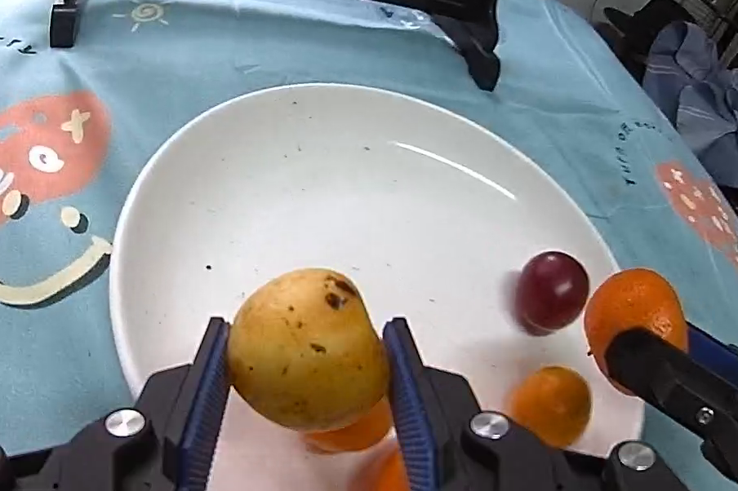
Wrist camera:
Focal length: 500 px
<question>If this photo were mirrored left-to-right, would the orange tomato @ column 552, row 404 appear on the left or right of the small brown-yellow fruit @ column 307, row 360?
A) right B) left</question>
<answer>B</answer>
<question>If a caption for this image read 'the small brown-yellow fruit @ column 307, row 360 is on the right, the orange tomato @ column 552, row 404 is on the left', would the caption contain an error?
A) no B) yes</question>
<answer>B</answer>
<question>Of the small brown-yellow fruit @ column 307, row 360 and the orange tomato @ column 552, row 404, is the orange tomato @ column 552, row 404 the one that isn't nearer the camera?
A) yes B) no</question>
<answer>A</answer>
